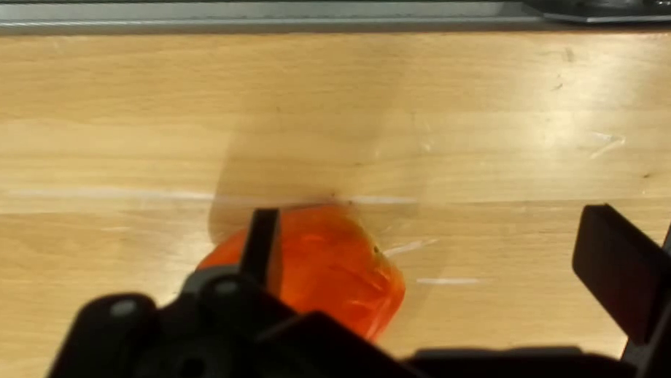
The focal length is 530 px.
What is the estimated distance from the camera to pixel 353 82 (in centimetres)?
21.2

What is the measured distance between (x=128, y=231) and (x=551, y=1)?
214mm

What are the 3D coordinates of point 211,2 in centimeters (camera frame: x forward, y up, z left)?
(26.3, 8.9, 6.0)

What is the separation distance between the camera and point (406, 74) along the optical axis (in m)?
0.21

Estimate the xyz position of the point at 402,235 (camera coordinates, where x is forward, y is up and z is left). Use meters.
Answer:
(0.246, -0.022, -0.031)

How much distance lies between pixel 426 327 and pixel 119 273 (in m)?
0.15

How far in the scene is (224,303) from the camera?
0.10 metres

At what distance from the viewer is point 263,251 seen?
0.425 ft

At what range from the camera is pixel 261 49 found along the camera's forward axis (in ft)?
0.67

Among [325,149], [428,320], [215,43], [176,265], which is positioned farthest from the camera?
[428,320]

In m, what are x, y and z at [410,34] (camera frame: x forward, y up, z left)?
(0.204, 0.058, -0.029)

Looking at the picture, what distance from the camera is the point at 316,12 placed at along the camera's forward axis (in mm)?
262

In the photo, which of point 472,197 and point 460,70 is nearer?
point 460,70

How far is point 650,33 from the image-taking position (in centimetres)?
20.7

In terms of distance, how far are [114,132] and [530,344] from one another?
23.0 centimetres

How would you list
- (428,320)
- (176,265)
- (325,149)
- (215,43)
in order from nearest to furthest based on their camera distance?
1. (215,43)
2. (325,149)
3. (176,265)
4. (428,320)

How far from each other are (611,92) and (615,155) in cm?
2.9

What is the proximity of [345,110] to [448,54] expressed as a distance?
46 millimetres

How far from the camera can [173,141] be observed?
0.22 m

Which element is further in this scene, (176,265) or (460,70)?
(176,265)

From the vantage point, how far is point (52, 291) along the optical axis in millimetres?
255

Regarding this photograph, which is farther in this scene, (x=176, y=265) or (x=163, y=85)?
(x=176, y=265)

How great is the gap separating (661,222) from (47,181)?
0.903ft
